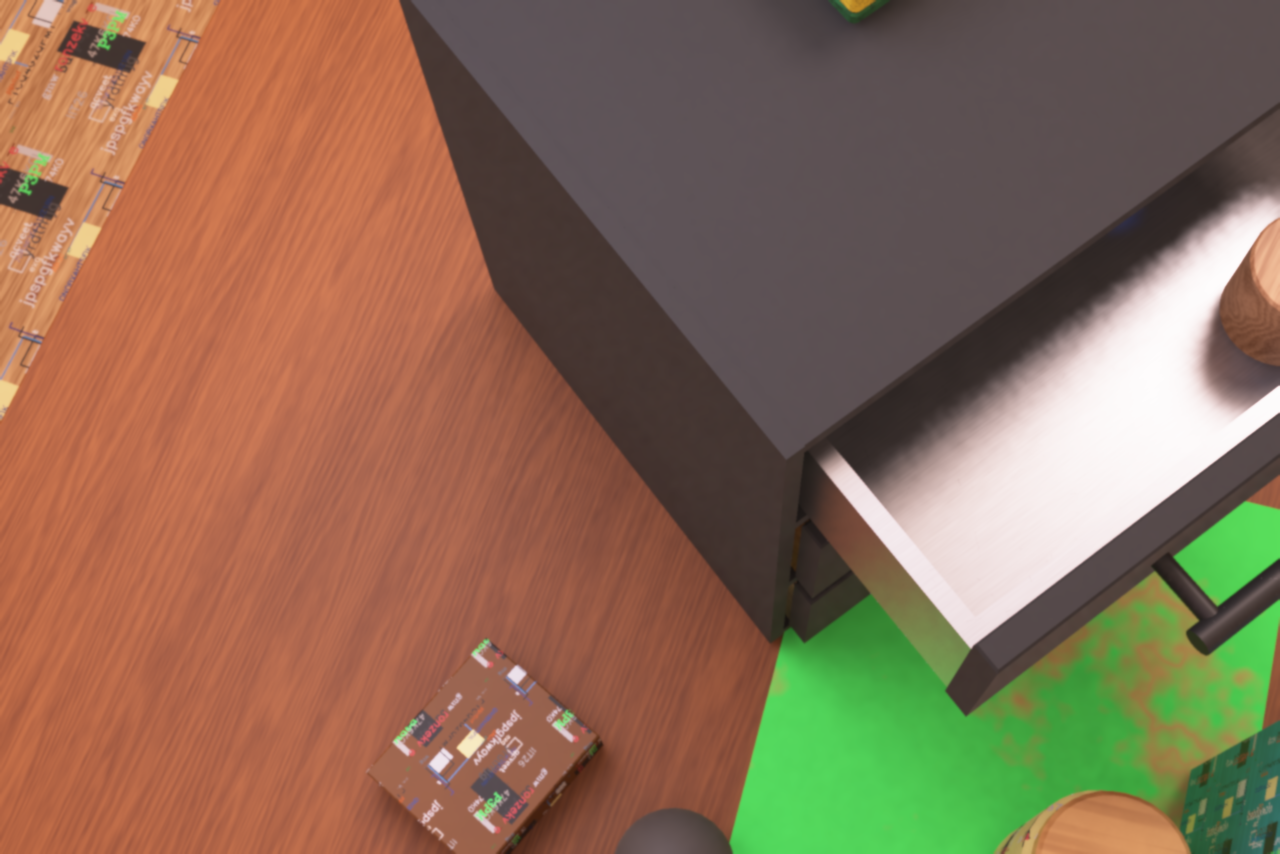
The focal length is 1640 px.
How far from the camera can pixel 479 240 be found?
82.3 centimetres

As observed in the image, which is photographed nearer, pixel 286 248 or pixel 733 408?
pixel 733 408

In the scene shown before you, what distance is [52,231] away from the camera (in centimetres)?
198.2

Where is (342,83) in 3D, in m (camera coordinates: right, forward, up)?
(-0.170, 0.934, 0.196)

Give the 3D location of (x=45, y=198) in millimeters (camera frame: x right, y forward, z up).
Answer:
(-725, 1999, 279)

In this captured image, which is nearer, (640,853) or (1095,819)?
(1095,819)

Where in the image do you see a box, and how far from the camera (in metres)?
[486,756], 0.768 metres

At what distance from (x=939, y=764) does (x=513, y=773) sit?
0.666 ft

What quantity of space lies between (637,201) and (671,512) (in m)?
0.272

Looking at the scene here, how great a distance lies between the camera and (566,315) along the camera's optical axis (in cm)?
73.8

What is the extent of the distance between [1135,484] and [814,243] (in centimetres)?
16.4

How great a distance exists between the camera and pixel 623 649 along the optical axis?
81.3 cm

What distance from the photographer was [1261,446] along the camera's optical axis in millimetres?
548

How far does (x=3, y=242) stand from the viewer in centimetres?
198.1

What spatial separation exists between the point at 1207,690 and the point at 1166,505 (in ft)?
0.929

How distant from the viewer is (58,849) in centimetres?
79.4

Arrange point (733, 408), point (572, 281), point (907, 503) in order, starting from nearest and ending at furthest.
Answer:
1. point (733, 408)
2. point (907, 503)
3. point (572, 281)

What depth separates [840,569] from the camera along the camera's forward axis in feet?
2.293
